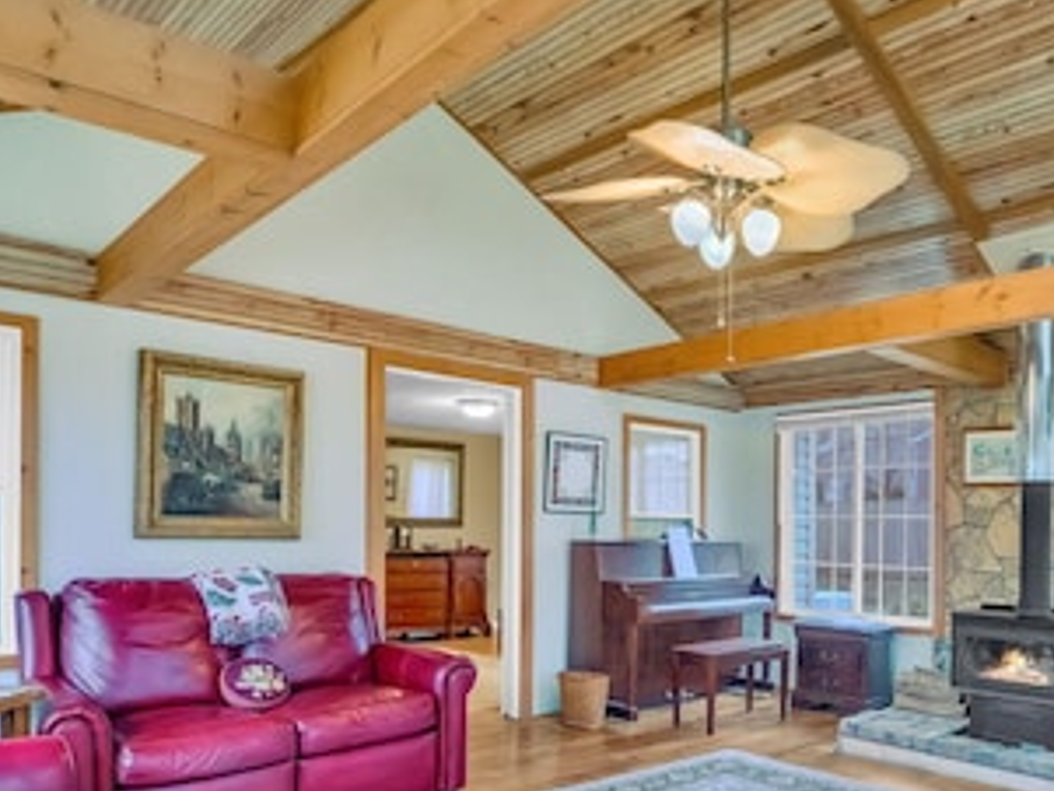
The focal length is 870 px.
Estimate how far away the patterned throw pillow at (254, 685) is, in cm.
363.5
